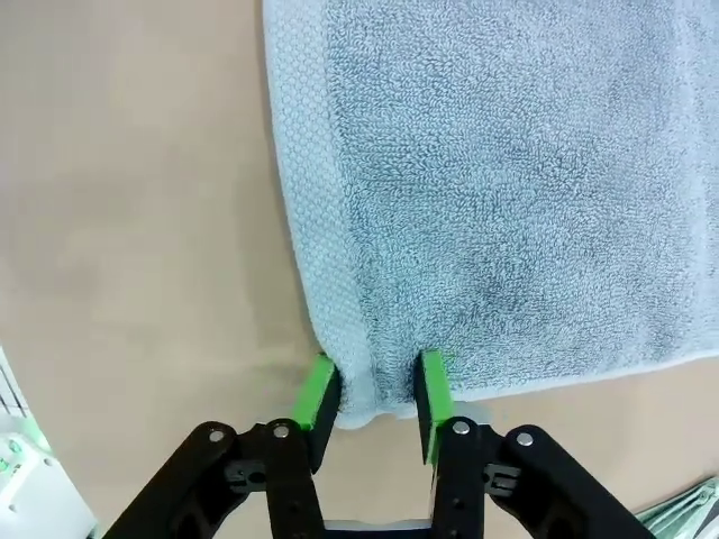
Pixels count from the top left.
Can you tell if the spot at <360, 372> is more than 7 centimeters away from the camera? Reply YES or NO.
YES

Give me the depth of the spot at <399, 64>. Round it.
Depth: 11 centimeters.

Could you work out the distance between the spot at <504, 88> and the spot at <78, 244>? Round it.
About 16 centimeters.

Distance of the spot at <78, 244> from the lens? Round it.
Close to 13 centimeters.

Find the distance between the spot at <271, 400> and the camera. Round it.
The spot at <271, 400> sits about 16 centimeters away.

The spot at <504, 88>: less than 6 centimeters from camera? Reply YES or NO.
NO

